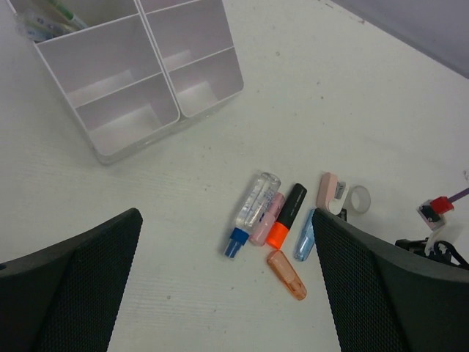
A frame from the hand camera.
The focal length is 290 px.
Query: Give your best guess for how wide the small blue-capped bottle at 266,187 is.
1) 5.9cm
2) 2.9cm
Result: 2) 2.9cm
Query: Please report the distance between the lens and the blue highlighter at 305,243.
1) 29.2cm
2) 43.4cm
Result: 2) 43.4cm
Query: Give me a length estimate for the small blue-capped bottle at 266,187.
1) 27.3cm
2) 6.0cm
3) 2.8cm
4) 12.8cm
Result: 4) 12.8cm
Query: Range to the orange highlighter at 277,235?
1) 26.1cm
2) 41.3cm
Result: 2) 41.3cm
